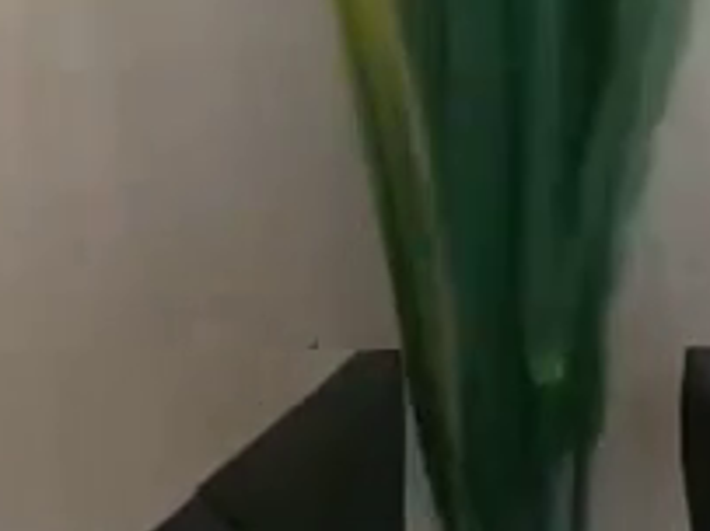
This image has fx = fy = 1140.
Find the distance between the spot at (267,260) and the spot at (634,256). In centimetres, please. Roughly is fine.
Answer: They're about 4 cm apart.
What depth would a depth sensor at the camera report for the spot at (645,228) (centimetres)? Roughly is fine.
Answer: About 11 cm.
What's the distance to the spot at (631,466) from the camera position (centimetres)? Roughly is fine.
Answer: I'd estimate 12 cm.
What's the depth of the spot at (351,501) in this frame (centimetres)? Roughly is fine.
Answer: It's about 8 cm away.
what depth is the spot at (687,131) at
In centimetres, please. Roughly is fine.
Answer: Somewhere near 11 cm.
